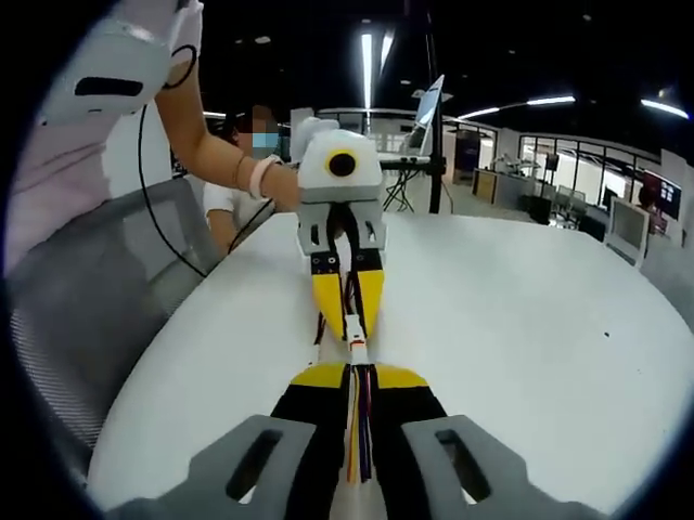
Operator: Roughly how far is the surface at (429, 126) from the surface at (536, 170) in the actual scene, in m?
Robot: 5.844 metres
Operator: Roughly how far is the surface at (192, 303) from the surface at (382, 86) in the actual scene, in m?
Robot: 5.961 metres
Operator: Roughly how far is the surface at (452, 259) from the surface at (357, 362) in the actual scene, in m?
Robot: 0.299 metres
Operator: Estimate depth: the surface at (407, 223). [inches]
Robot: 21.0 inches
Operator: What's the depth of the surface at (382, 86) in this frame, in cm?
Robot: 425.6 centimetres
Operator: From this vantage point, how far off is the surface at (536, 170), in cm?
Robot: 396.0 centimetres
